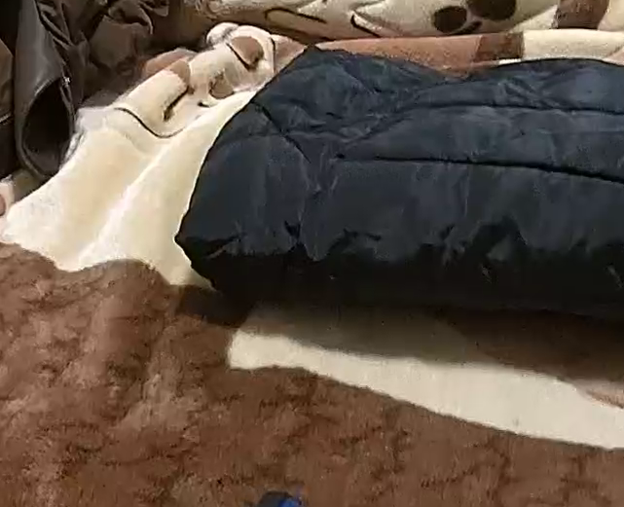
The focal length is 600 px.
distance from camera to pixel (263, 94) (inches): 19
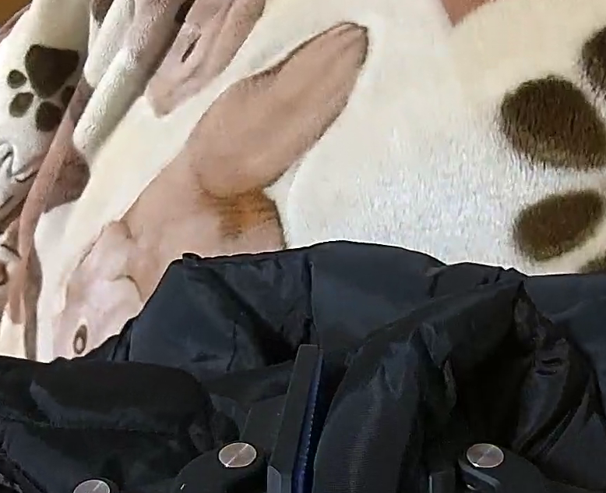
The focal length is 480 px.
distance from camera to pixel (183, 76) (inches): 17
